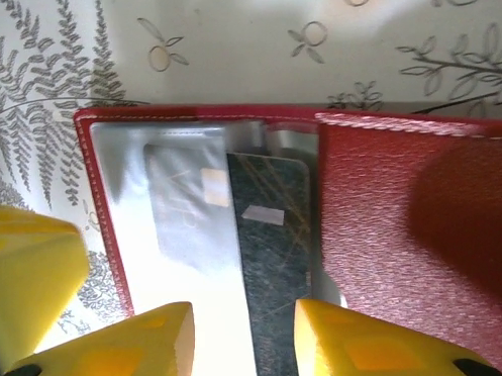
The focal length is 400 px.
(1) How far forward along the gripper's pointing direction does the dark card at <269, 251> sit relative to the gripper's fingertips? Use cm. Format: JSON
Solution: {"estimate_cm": 2.2}
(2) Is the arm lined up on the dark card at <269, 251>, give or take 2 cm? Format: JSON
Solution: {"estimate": true}
